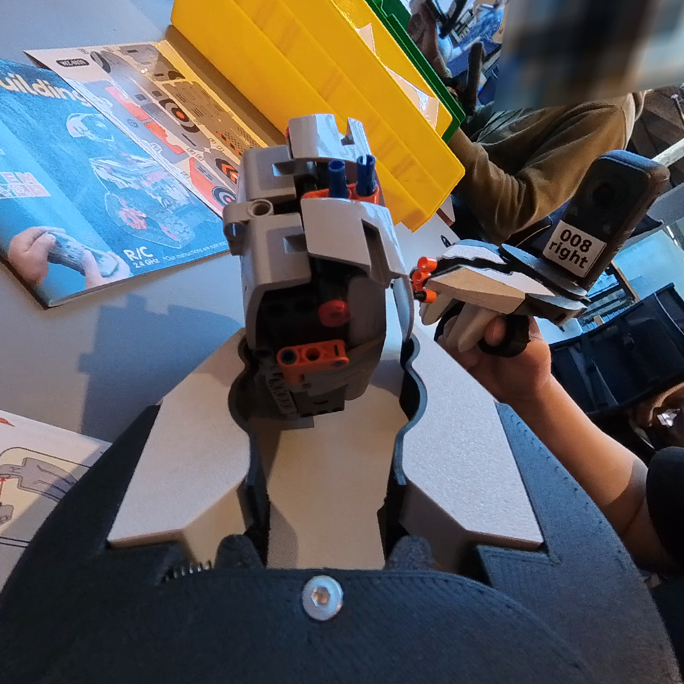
does point (x=370, y=97) sit further than 590 mm away from the lens
A: No
B: Yes
-> A
From the camera, how far is point (x=119, y=217)?
A: 27 mm
B: 169 mm
C: 91 mm
D: 49 mm
-> B
When you look at this picture and think about how far things are from the camera, which would you say is nearer, point (x=189, y=86) or point (x=655, y=472)?
A: point (x=655, y=472)
B: point (x=189, y=86)
-> B
Which object lies further away from the lens, point (x=231, y=169) or point (x=445, y=184)?
A: point (x=231, y=169)
B: point (x=445, y=184)
-> B
Quick one: depth of point (x=636, y=315)?
A: 1575 mm
B: 3312 mm
C: 749 mm
-> A
If I drew a straight line from point (x=231, y=169) to point (x=445, y=184), how long would it be?
A: 319 mm
B: 203 mm
-> B
